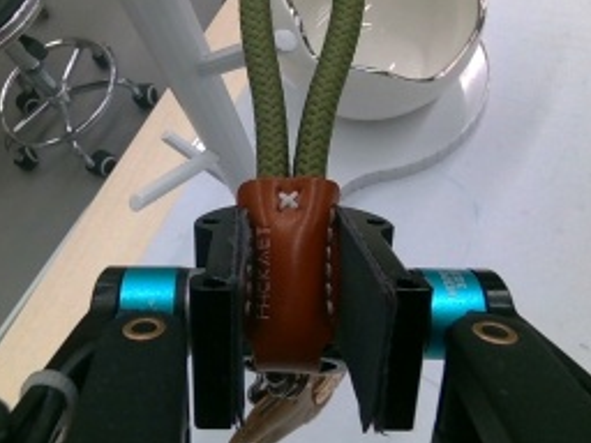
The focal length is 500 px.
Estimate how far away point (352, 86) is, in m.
0.297
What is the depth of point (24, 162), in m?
1.279
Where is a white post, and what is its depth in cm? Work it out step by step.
Position in the image: (167, 42)
Opposite edges: (163, 70), (207, 45)
Apparent size = √((207 - 163)² + (70 - 45)²) = 51 px
Physical size ≈ 1.8 cm
Depth = focal length · physical size / apparent size = 500 · 1.8 / 51 = 17.6 cm
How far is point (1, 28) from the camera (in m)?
0.892
